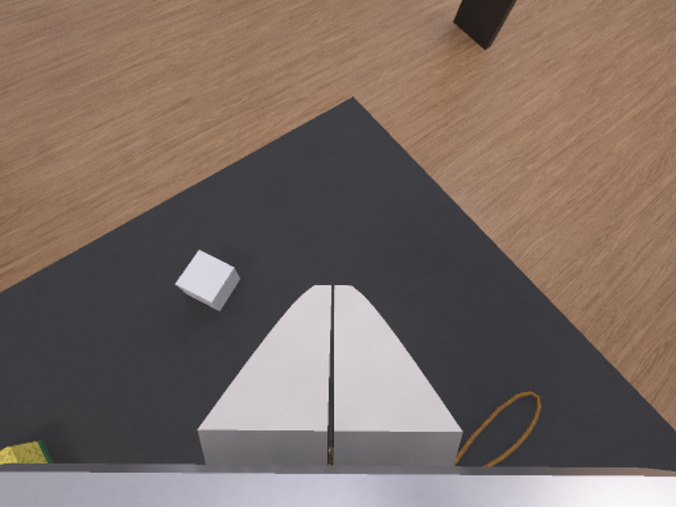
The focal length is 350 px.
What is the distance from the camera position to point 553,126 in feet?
5.127

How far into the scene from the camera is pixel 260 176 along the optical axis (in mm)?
425

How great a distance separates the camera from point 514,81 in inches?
64.43

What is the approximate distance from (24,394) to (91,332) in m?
0.071

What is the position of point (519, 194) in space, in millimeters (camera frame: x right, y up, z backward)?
(726, 235, -1412)

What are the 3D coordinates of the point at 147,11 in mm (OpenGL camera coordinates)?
(-838, 1065, -1552)

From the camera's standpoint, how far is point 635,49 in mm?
1810

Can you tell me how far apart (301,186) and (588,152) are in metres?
1.617

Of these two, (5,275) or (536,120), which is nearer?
(5,275)

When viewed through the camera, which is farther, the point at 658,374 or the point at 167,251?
the point at 658,374

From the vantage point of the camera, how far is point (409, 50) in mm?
1636

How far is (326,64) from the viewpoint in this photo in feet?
5.094

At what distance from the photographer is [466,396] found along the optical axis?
359mm

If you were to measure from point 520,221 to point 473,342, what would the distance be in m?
1.159

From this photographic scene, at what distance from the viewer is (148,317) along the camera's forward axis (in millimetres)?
354

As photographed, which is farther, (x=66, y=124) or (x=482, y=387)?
(x=66, y=124)

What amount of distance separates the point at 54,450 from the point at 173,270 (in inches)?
7.19
